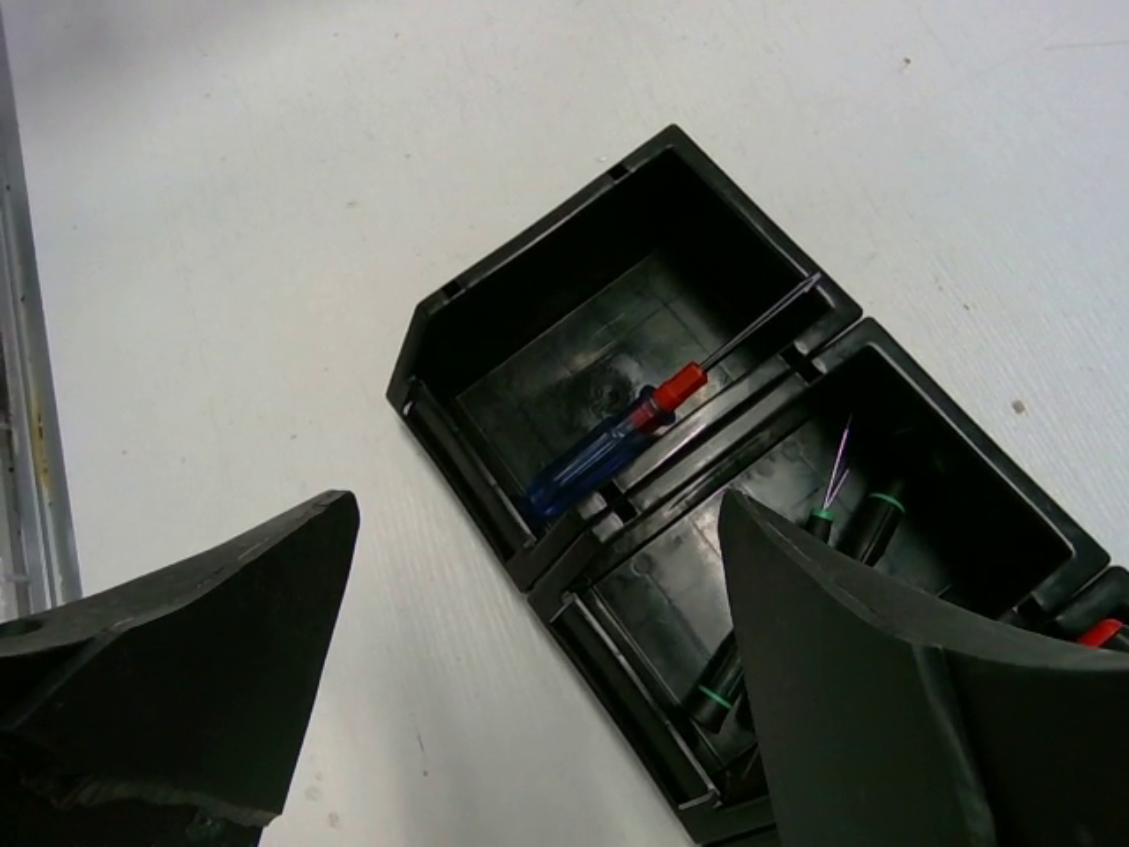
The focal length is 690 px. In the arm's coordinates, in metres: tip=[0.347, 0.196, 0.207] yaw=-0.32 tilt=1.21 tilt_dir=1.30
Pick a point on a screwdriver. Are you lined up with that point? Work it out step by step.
Screwdriver: at (605, 450)
Going straight down, the gripper lands at: (590, 584)
Error right in the picture ≈ 0.008 m
Error up in the picture ≈ 0.059 m
Picture right, in the arm's axes = (cos(yaw), sin(yaw)) = (cos(-0.32), sin(-0.32)) = (0.949, -0.315)
Picture up, in the arm's axes = (-sin(yaw), cos(yaw)) = (0.315, 0.949)
Move = error right × picture right + error up × picture up = 0.008 × (0.949, -0.315) + 0.059 × (0.315, 0.949) = (0.026, 0.053) m
Target = tip + move = (0.347, 0.196) + (0.026, 0.053) = (0.373, 0.249) m
Length of the move = √(0.026² + 0.053²) = 0.059 m
Lined up (within 0.02 m)? 0.059 ≥ 0.02, so no
